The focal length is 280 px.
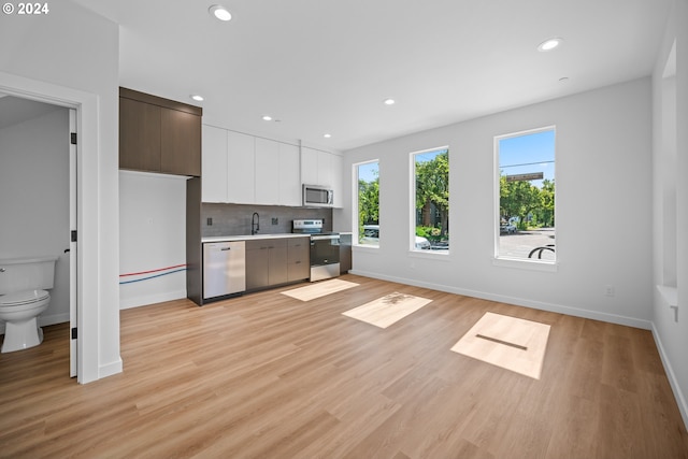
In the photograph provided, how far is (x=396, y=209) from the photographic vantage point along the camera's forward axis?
17.6 feet

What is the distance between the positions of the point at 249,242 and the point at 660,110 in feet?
16.2

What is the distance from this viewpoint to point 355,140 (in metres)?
5.46

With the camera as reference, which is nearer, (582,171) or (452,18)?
(452,18)

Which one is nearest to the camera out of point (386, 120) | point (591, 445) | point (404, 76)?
point (591, 445)

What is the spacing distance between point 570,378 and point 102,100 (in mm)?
4094

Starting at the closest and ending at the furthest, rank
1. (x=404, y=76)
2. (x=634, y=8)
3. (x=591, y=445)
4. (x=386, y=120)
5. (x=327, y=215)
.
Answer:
1. (x=591, y=445)
2. (x=634, y=8)
3. (x=404, y=76)
4. (x=386, y=120)
5. (x=327, y=215)

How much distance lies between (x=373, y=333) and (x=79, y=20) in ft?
11.6

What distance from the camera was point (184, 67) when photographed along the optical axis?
281 cm

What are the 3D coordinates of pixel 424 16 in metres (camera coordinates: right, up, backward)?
(0.60, 1.59, -2.12)

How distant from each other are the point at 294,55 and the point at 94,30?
1482 millimetres

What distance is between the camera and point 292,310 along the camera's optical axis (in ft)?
12.4

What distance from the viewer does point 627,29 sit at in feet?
7.42

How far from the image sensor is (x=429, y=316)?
3.51m

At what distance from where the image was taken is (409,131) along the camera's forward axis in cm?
494

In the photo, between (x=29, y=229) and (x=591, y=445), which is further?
(x=29, y=229)

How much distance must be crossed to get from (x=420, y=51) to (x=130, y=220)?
161 inches

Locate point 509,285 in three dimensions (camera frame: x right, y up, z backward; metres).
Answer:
(2.32, -0.79, -4.00)

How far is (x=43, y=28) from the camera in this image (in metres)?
1.89

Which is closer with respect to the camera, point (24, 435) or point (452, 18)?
point (24, 435)

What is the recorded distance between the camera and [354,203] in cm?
619

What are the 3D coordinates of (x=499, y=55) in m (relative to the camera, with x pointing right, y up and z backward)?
(1.43, 1.60, -2.62)

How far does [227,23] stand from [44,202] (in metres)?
2.99
